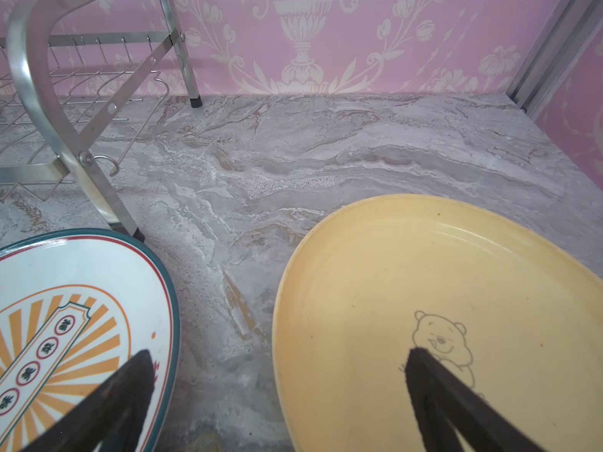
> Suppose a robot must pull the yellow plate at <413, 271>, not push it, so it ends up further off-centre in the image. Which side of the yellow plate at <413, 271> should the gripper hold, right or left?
right
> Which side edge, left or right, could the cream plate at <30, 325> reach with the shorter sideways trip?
left
